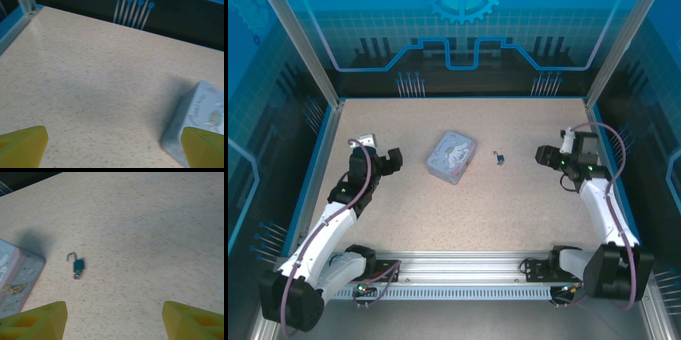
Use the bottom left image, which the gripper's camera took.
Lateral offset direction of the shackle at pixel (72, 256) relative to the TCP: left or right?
left
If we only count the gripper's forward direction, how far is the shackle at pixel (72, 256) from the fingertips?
0.230 meters
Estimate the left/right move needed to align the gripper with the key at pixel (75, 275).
left 0.083 meters
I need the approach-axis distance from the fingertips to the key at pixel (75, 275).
0.184 meters
